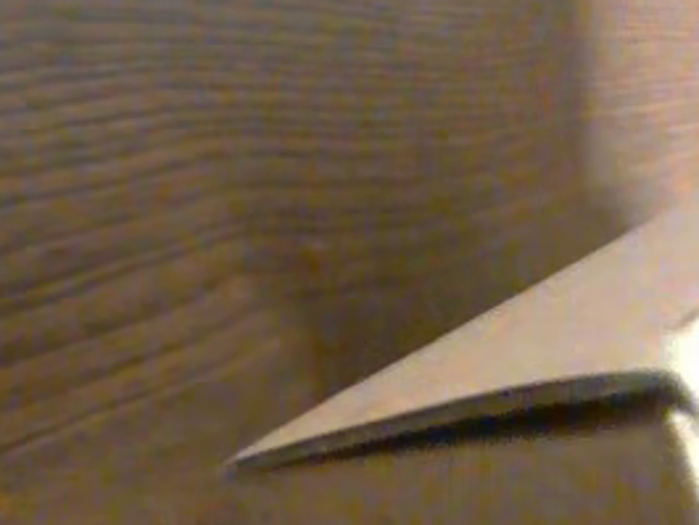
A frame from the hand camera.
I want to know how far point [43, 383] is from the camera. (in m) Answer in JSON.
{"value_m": 0.136}
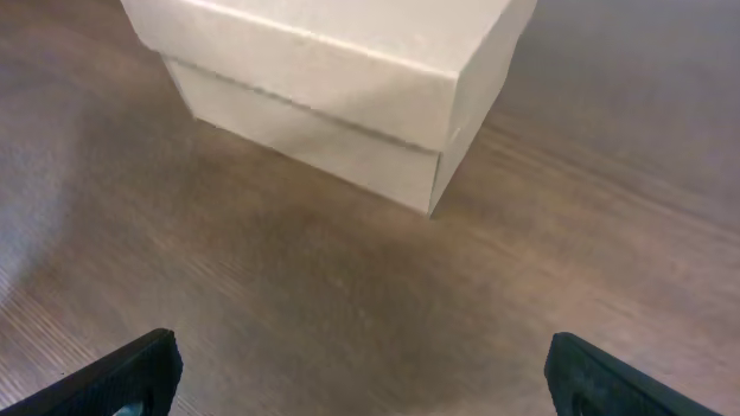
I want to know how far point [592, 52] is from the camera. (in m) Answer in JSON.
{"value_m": 0.318}
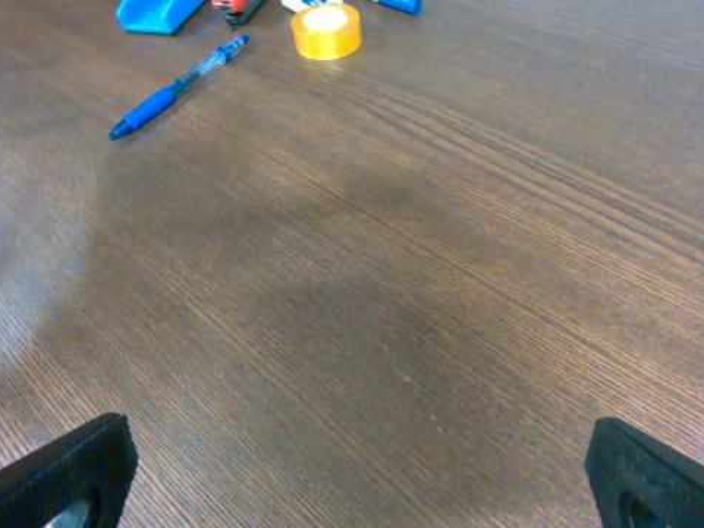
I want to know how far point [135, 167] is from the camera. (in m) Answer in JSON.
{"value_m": 0.320}
